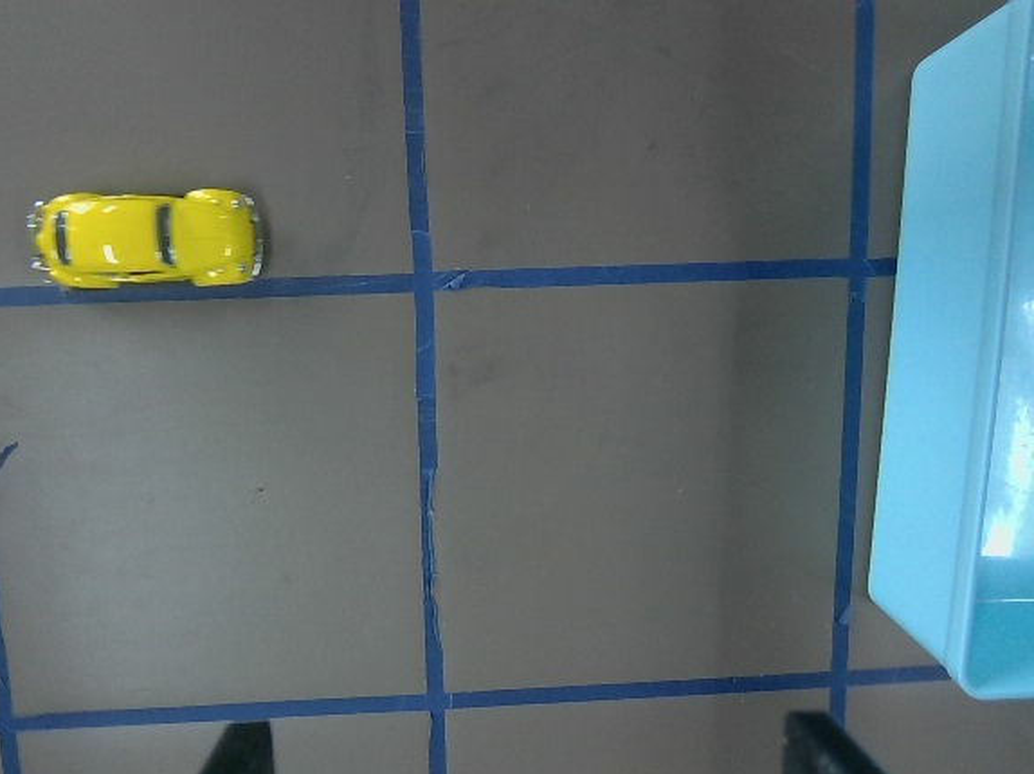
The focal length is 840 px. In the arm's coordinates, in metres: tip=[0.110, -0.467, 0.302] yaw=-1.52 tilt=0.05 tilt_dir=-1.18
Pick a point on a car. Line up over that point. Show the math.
Car: at (94, 242)
Spot straight below the gripper: (458, 484)
Offset right in the image ≈ -0.176 m
Offset up in the image ≈ 0.132 m
Image right, in the arm's axes = (cos(yaw), sin(yaw)) = (cos(-1.52), sin(-1.52)) = (0.051, -0.999)
Image up, in the arm's axes = (-sin(yaw), cos(yaw)) = (0.999, 0.051)
Move = offset right · image right + offset up · image up = -0.176 · (0.051, -0.999) + 0.132 · (0.999, 0.051) = (0.123, 0.183) m
Goal = tip + move = (0.110, -0.467) + (0.123, 0.183) = (0.233, -0.284) m
Length of the move = √(0.123² + 0.183²) = 0.220 m
Already lined up (within 0.02 m)? 0.220 ≥ 0.02, so no
